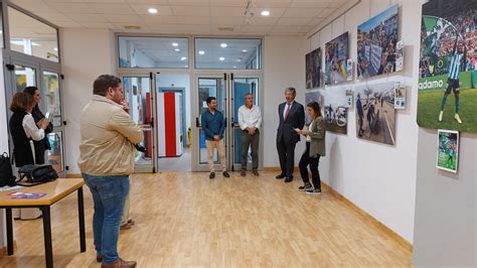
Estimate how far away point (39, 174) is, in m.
2.859
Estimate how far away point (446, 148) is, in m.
1.943
